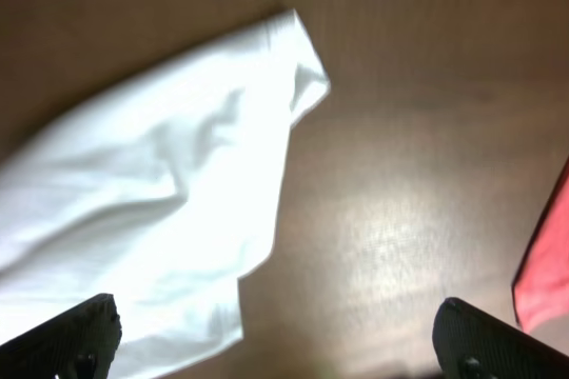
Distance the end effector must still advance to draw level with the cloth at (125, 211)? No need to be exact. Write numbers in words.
Seventeen centimetres
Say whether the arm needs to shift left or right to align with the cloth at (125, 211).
Left
